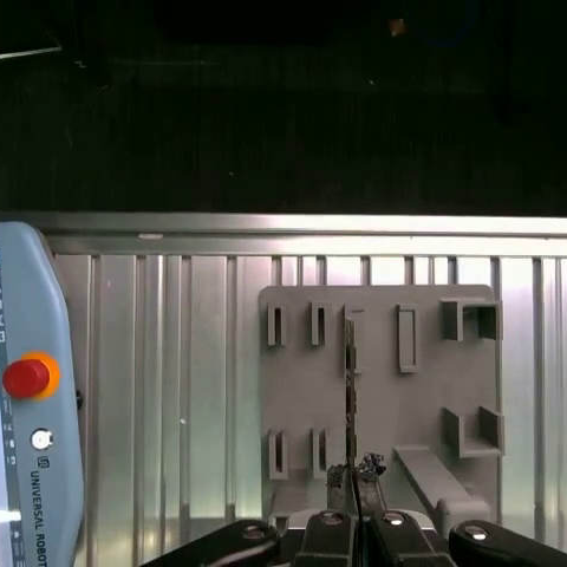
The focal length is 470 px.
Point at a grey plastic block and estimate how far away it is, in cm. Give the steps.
Position in the image: (463, 315)
Edge pixels: (442, 320), (500, 320)
Apparent size = 500 - 442 = 58 px
Physical size ≈ 4.7 cm
Depth = focal length × physical size / apparent size = 470 × 4.7 / 58 = 38.1 cm
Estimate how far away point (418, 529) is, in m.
0.111
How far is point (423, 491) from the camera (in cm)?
31.5
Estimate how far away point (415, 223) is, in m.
0.420
